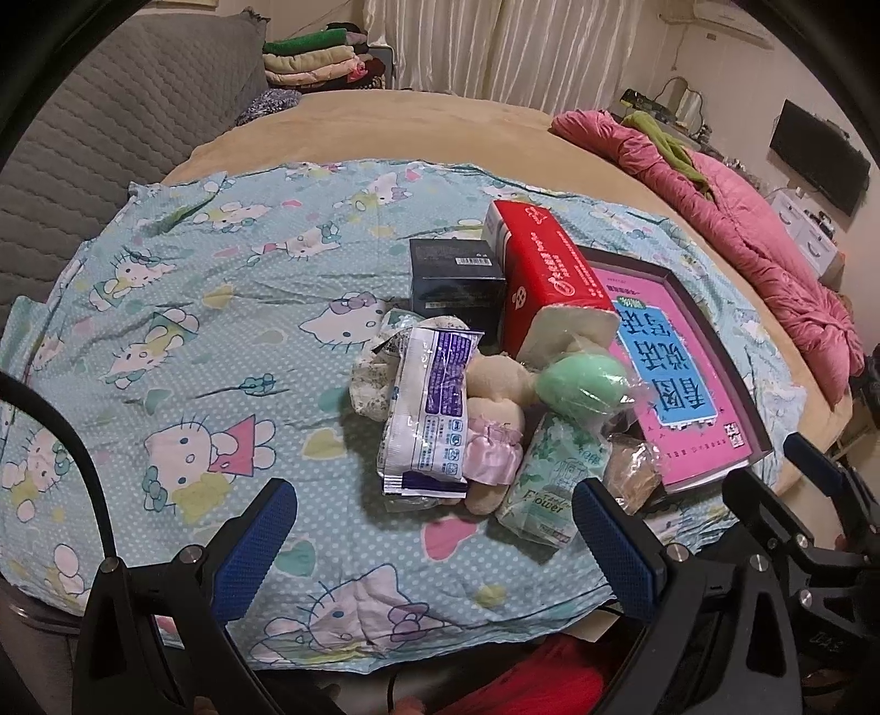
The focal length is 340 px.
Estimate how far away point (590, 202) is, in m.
0.552
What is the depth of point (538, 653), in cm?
28.8
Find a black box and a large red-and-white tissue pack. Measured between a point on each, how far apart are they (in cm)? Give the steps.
Black box: at (456, 276), depth ≈ 25.2 cm
Large red-and-white tissue pack: at (557, 301), depth ≈ 21.3 cm
Difference in the image plane ≈ 7.1 cm
Depth difference = 25.2 − 21.3 = 3.9 cm
Straight-line distance = √(difference in the image plane² + depth difference²) = √(7.1² + 3.9²) = 8.1 cm
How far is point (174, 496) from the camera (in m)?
0.176
